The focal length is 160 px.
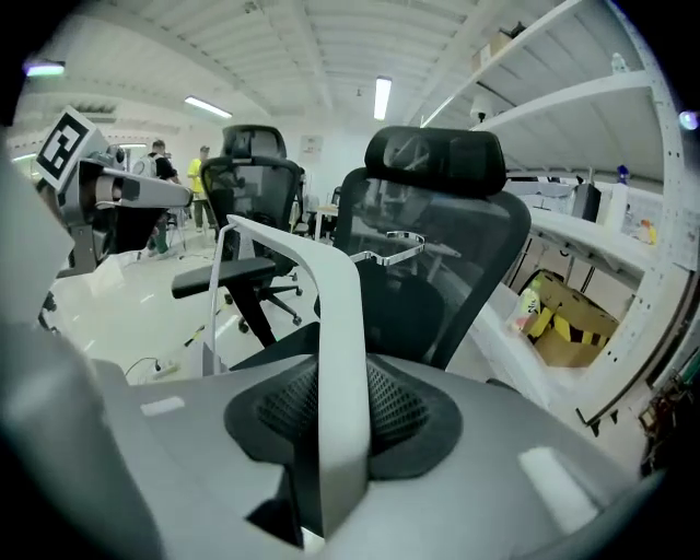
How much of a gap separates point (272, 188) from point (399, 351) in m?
0.823

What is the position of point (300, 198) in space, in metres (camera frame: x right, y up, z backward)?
(-0.598, 0.968, -1.924)

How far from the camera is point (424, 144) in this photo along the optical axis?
318 millimetres

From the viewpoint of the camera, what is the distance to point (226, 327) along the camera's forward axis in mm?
1024

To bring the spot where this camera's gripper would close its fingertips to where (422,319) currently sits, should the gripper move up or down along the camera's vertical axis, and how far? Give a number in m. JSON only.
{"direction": "down", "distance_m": 0.053}

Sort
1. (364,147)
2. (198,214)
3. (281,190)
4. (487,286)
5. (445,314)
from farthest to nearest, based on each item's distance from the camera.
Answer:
1. (364,147)
2. (198,214)
3. (281,190)
4. (445,314)
5. (487,286)

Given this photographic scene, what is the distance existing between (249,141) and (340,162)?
9.113 feet

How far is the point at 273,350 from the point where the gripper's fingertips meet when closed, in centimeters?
44.1

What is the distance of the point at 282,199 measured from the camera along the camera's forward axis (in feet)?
2.358

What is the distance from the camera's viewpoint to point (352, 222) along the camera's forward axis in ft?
1.547

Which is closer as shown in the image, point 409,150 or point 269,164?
point 409,150

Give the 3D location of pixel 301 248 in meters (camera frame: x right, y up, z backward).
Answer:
(-0.041, 0.024, -0.143)

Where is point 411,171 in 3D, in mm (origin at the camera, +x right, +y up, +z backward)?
(161, 263, -361)

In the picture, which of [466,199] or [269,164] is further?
[269,164]

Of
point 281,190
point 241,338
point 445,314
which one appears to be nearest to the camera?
point 445,314

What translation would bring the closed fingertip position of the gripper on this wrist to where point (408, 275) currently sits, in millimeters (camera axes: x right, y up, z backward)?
(153, 54, -279)

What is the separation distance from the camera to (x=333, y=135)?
2556mm

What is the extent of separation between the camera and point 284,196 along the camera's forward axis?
71.0cm

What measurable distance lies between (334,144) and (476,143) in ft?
10.776

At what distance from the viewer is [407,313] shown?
390 millimetres

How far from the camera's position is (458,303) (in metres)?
0.320

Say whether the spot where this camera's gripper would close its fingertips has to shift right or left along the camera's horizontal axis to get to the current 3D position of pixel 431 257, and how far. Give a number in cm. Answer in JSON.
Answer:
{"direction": "right", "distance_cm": 19.9}

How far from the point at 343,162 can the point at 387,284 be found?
320.5 centimetres

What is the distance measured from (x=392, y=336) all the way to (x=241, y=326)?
1.099 metres

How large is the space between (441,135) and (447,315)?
1.407 ft

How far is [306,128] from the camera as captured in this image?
8.218 ft

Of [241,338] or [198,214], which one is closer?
[241,338]
